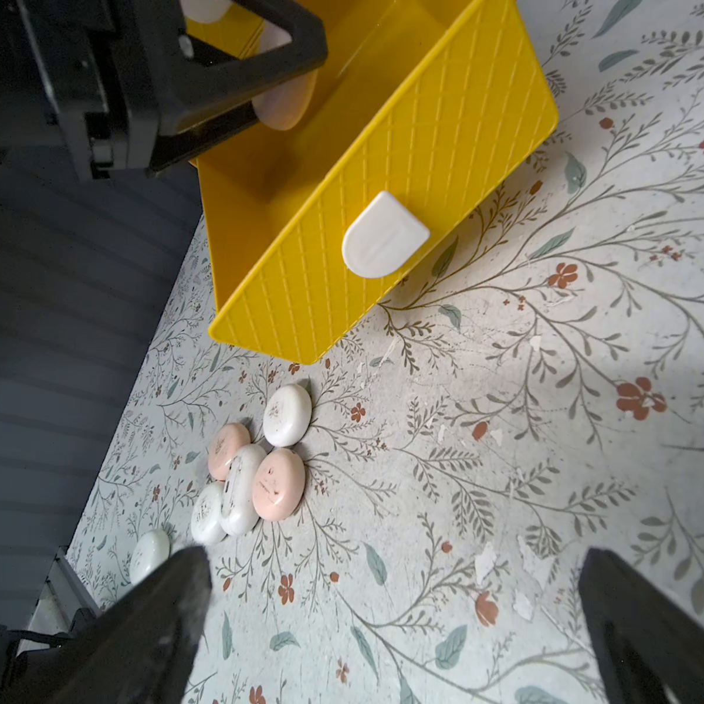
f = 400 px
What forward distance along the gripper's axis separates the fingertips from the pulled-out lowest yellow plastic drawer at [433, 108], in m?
0.114 m ahead.

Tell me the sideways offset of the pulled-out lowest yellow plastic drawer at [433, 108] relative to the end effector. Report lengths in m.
About 0.012 m to the right.

